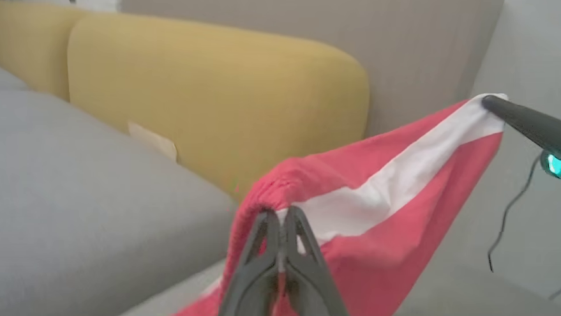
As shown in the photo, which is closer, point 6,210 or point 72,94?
point 6,210

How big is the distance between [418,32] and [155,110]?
2.357 ft

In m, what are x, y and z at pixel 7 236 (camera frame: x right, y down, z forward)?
(-0.367, 0.105, 0.398)

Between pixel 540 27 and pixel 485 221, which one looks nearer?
pixel 540 27

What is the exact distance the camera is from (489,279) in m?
0.49

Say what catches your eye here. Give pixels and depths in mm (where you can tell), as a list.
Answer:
- pale tag (153,139): 913 mm
- red garment (381,226)

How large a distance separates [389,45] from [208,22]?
0.69 metres

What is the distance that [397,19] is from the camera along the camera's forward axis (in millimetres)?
792

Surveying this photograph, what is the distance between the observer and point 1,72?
1454 millimetres

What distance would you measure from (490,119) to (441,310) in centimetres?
25.7

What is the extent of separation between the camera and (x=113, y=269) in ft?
1.40

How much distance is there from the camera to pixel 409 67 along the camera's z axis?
0.79 m

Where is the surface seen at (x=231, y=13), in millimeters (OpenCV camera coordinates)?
(-168, -495, 1113)

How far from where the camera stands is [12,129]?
0.74m

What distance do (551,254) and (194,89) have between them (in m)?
1.07

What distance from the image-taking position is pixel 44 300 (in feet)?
1.18

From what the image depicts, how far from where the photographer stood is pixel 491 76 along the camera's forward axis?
898mm
